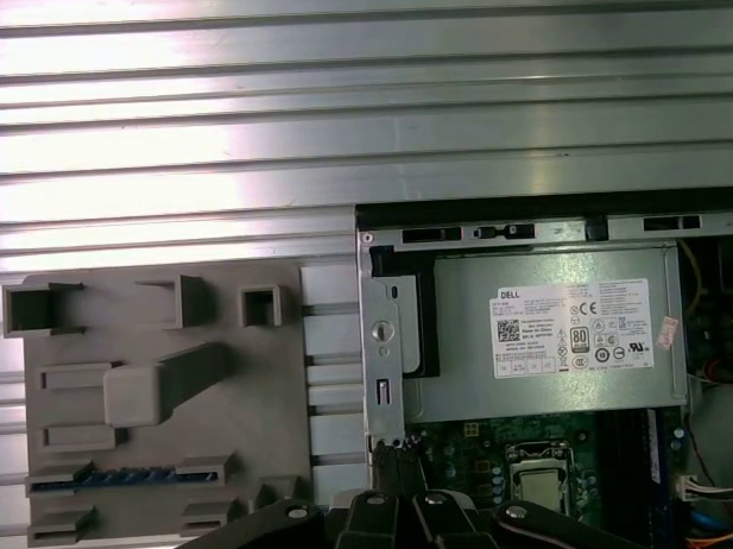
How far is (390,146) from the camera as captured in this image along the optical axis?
1.251ft

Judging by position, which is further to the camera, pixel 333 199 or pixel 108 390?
pixel 333 199

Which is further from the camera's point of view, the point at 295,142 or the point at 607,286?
the point at 295,142

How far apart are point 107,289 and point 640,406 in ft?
1.209

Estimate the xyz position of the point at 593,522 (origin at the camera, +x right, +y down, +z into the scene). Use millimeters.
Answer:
(176, 192, 356)

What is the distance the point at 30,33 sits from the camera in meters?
0.381

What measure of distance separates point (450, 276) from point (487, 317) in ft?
0.086

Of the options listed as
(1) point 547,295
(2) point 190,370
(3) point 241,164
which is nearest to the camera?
(1) point 547,295

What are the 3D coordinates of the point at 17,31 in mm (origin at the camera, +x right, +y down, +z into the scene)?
(-282, -196, 381)

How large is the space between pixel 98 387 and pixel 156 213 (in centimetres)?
14.3

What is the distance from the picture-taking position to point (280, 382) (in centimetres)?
36.6

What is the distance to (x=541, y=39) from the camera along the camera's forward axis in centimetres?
38.9

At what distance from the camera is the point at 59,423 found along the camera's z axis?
35.8 cm

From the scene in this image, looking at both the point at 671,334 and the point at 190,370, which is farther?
the point at 190,370

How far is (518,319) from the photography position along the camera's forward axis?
0.220m

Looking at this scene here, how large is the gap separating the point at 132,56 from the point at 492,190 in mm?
312

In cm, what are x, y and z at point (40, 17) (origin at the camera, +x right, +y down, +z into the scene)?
(-26.3, -20.8, 38.1)

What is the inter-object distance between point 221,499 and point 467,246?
28.5cm

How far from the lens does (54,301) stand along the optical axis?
36.5 centimetres

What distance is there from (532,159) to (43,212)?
1.306ft

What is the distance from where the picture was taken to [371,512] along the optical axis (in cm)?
10.4

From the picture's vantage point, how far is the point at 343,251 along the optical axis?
376 mm

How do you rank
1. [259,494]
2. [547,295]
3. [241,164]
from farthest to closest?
[241,164]
[259,494]
[547,295]
